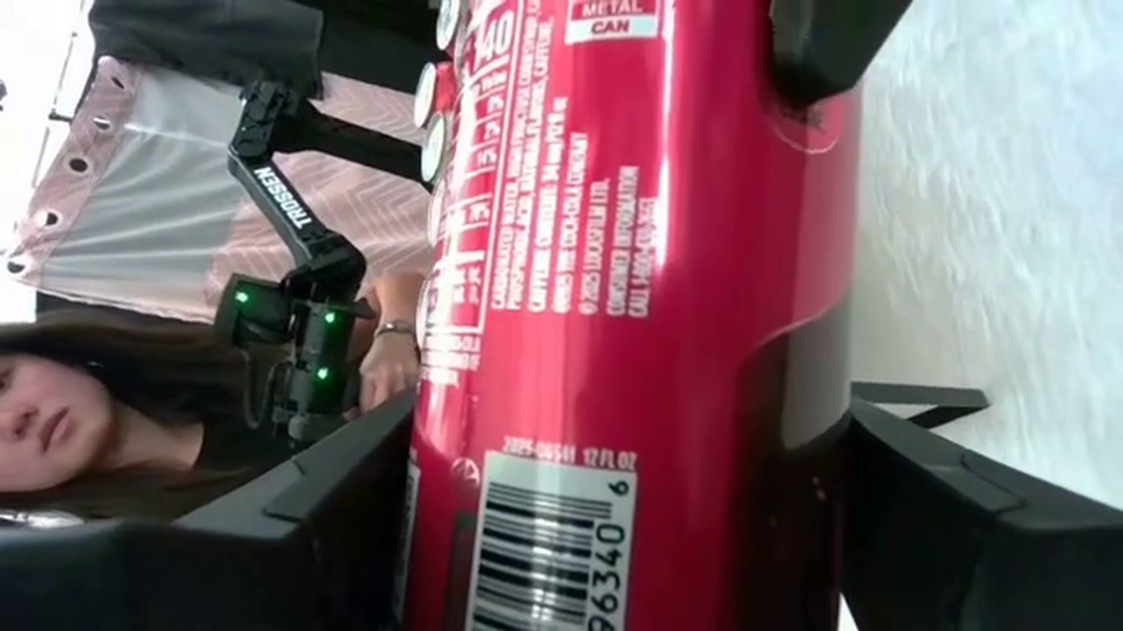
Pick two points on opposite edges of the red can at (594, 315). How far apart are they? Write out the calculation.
Real size ≈ 6.5 cm
Opposite edges: (426, 309), (847, 325)
Apparent size = √((847 - 426)² + (325 - 309)²) = 421 px
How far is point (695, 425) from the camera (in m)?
0.07
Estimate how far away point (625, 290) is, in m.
0.07
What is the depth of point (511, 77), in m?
0.09
